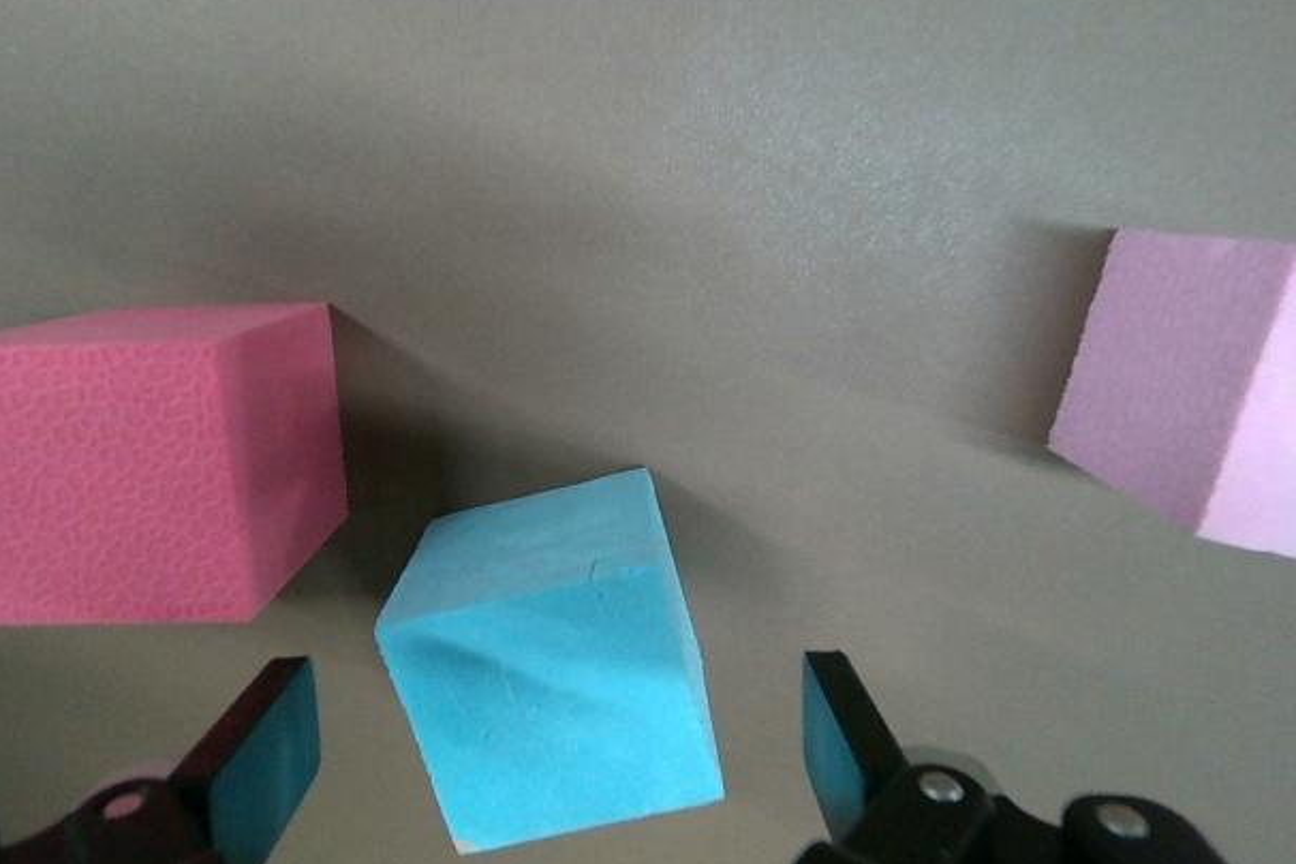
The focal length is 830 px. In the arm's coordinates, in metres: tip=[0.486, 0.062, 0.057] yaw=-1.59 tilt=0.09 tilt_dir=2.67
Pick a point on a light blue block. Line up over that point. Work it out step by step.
Light blue block: pixel (537, 640)
Where the gripper would land: (562, 661)
Gap right in the picture ≈ -0.005 m
Gap up in the picture ≈ 0.005 m
Picture right, in the arm's axes = (cos(yaw), sin(yaw)) = (cos(-1.59), sin(-1.59)) = (-0.019, -1.000)
Picture up, in the arm's axes = (-sin(yaw), cos(yaw)) = (1.000, -0.019)
Move = gap right × picture right + gap up × picture up = -0.005 × (-0.019, -1.000) + 0.005 × (1.000, -0.019) = (0.005, 0.005) m
New position = tip + move = (0.486, 0.062) + (0.005, 0.005) = (0.491, 0.067) m
Length of the move = √(0.005² + 0.005²) = 0.007 m
Lined up already (within 0.02 m)? 0.007 < 0.02, so yes
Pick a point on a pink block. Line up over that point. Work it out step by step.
Pink block: pixel (144, 469)
Where the gripper would land: (562, 661)
Gap right in the picture ≈ -0.081 m
Gap up in the picture ≈ 0.040 m
Picture right, in the arm's axes = (cos(yaw), sin(yaw)) = (cos(-1.59), sin(-1.59)) = (-0.019, -1.000)
Picture up, in the arm's axes = (-sin(yaw), cos(yaw)) = (1.000, -0.019)
Move = gap right × picture right + gap up × picture up = -0.081 × (-0.019, -1.000) + 0.040 × (1.000, -0.019) = (0.042, 0.080) m
New position = tip + move = (0.486, 0.062) + (0.042, 0.080) = (0.528, 0.142) m
Length of the move = √(0.042² + 0.080²) = 0.090 m
Lined up already (within 0.02 m)? 0.090 ≥ 0.02, so no
